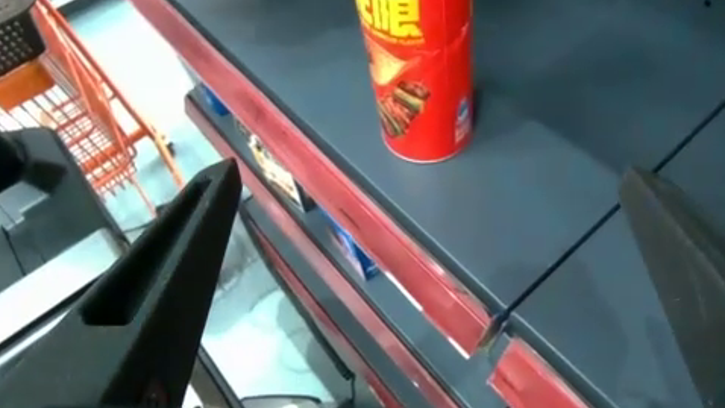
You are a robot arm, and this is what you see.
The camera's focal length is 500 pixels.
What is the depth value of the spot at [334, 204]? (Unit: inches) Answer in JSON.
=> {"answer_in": 14.8}
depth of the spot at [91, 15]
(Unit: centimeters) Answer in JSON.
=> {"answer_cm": 196.9}
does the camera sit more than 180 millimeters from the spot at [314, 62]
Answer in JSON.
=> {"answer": true}
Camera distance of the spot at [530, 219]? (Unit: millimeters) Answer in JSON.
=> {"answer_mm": 309}
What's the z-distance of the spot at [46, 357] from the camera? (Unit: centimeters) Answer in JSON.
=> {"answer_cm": 7.3}
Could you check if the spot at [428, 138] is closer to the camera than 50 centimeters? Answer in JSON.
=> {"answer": true}
